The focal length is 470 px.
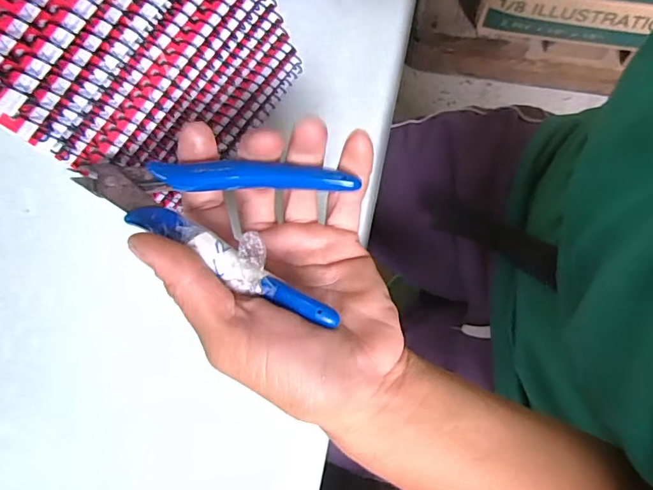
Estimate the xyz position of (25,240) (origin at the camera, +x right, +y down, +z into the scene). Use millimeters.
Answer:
(-194, -3, 301)

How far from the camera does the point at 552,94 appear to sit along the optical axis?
118.5 cm

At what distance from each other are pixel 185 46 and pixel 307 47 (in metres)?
0.12

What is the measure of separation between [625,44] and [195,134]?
1.06m

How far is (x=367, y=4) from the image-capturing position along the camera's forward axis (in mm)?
322

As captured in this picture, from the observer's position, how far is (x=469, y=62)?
1111 mm

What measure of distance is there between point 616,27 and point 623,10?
0.04 meters

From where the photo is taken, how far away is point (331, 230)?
0.22 metres

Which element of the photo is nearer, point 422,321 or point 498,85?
point 422,321

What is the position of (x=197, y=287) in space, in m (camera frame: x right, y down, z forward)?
(-0.048, 0.016, 0.173)

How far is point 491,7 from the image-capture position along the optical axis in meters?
0.93

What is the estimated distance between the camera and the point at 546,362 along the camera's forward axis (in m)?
0.31

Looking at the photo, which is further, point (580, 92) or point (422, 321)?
point (580, 92)

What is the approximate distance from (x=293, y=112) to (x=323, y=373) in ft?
0.62

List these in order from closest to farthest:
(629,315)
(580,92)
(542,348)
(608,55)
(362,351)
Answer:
(362,351), (629,315), (542,348), (608,55), (580,92)

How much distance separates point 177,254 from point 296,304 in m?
0.05

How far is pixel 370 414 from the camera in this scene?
188mm

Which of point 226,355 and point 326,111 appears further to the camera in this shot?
point 326,111

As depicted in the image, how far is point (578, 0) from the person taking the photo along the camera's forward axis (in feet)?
2.86

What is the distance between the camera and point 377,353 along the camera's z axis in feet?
0.63

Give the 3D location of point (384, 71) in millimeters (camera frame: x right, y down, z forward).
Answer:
(39, -116, 311)

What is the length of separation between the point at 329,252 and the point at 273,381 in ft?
0.23

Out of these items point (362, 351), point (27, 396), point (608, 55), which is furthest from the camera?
point (608, 55)
